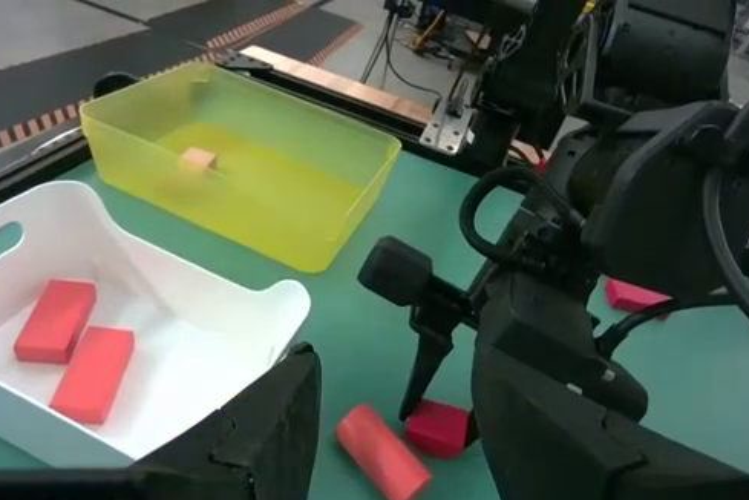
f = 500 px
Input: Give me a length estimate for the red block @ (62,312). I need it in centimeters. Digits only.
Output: 5.9
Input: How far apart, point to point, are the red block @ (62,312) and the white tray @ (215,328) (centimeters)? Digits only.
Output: 9.9
